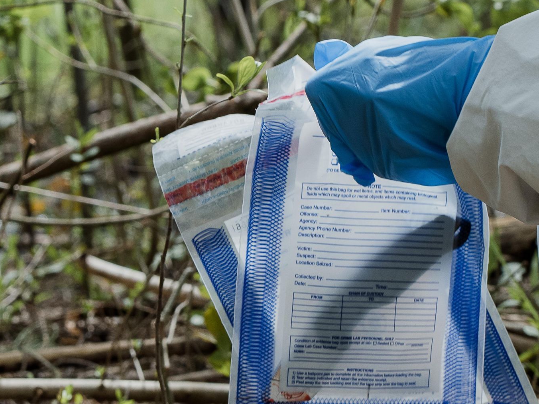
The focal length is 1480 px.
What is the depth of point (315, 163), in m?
1.13
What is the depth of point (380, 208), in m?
1.14
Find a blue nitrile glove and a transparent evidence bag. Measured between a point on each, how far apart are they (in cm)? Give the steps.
Blue nitrile glove: at (394, 103), depth ≈ 104.1 cm
Transparent evidence bag: at (340, 300), depth ≈ 112.6 cm
Gap across the image ≈ 15.5 cm
Depth gap = 112.6 - 104.1 = 8.5 cm
Straight-line distance = sqrt(gap across the image^2 + depth gap^2) = sqrt(15.5^2 + 8.5^2) = 17.7 cm
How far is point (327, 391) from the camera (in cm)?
112.3
